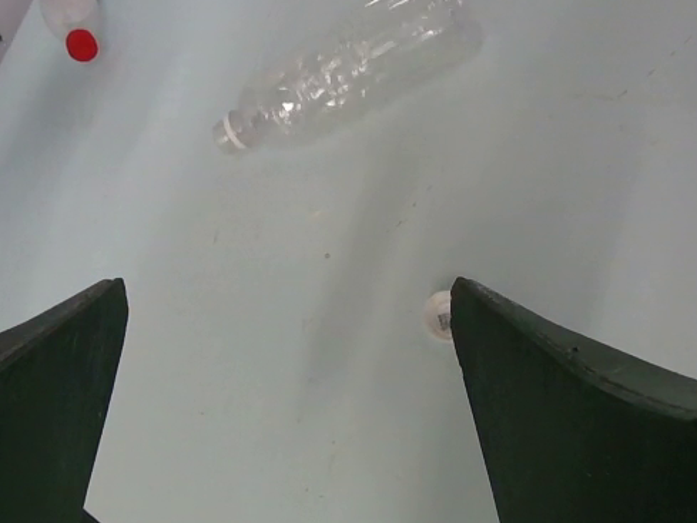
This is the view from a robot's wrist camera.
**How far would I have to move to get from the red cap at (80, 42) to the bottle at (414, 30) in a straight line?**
14.3 inches

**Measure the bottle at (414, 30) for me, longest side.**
9.0 inches

